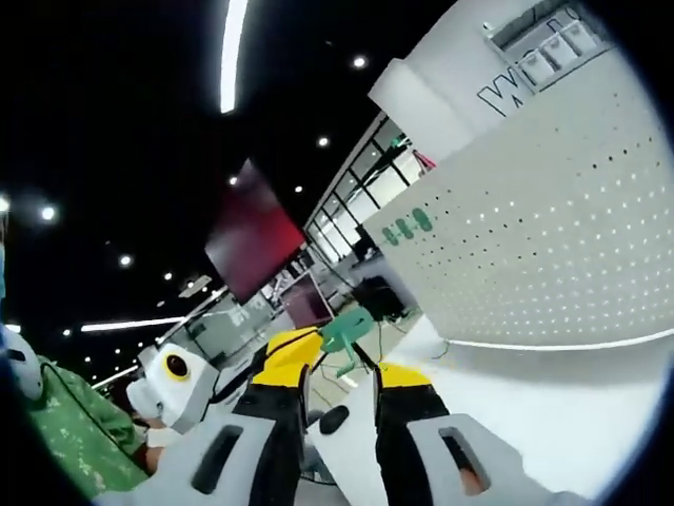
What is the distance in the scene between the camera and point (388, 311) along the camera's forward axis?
265.7 centimetres

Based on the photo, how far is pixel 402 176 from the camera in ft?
12.254

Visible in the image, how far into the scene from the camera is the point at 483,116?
5.525 feet

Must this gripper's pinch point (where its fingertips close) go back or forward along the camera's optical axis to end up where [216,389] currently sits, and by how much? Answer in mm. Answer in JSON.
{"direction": "forward", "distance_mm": 34}

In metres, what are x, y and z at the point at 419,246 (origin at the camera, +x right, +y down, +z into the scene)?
(0.144, -0.027, 0.391)

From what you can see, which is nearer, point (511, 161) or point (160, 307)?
point (511, 161)

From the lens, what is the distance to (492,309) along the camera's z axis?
1.061 ft

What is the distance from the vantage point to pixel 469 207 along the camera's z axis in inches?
10.34

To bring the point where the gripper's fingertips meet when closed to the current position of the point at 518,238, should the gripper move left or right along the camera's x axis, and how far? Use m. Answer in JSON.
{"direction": "right", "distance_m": 0.222}

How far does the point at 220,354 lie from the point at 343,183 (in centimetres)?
565.7

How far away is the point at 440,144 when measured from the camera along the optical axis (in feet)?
7.008

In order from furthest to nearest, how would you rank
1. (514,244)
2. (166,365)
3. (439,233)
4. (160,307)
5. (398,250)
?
(160,307) → (398,250) → (439,233) → (514,244) → (166,365)

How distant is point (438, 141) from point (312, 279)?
231.0cm

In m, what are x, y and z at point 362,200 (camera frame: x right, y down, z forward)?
(0.496, -1.359, 4.906)

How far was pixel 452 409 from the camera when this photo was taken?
1.006ft

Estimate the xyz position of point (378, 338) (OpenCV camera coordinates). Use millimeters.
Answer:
(455, 942, 2550)

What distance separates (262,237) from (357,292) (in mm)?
2191

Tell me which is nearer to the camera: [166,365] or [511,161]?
[166,365]

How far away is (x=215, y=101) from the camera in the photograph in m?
1.601

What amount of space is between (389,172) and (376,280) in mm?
2348

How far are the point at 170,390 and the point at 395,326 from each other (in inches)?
102.73

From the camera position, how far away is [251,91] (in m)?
1.801

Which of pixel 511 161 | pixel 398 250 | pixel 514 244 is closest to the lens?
pixel 511 161

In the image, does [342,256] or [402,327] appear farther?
[342,256]

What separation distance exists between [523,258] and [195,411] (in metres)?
0.404

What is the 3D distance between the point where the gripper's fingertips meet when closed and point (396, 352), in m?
0.566

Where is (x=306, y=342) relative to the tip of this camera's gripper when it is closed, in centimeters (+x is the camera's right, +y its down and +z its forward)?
(-3.4, -0.1, 1.4)
